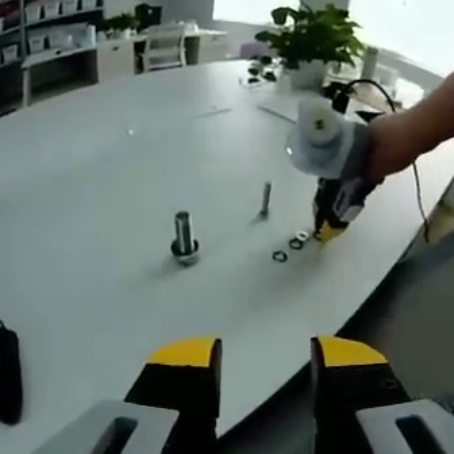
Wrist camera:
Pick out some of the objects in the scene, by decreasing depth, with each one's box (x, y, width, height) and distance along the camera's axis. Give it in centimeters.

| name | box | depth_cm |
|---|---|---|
| white office chair | [142, 24, 43, 48] | 308.4 |
| green potted plant | [104, 12, 32, 26] | 296.7 |
| white office chair | [96, 39, 39, 43] | 278.4 |
| green potted plant | [249, 3, 116, 86] | 94.9 |

